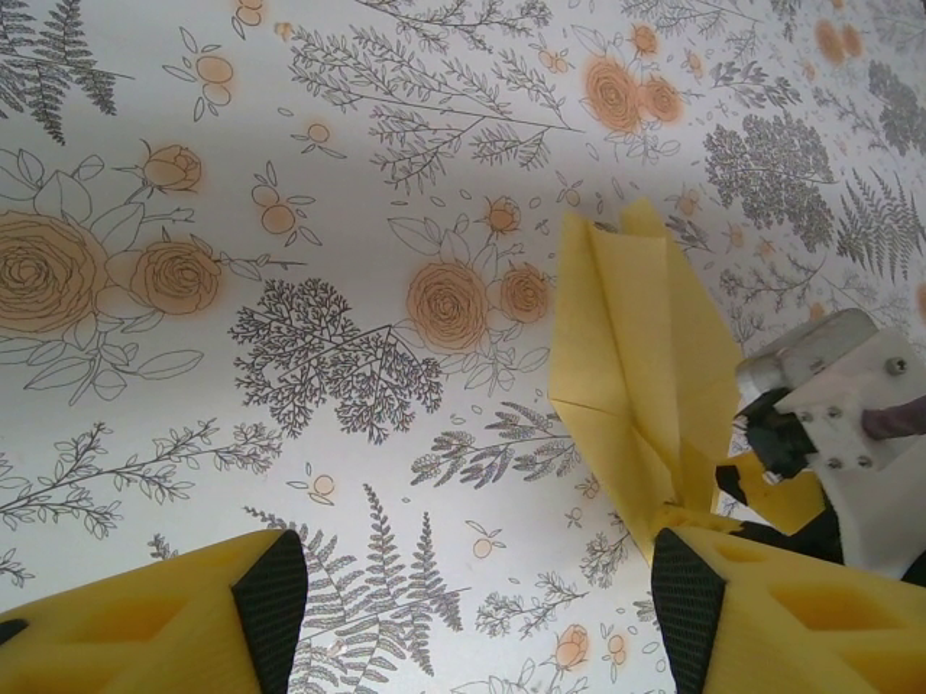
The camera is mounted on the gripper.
1. What direction, left or right, puts the gripper in line with the paper plane seen at <637, 347>?
right
2. Checking: how far is the paper plane seen at <637, 347> from my camera right now, in mm?
285
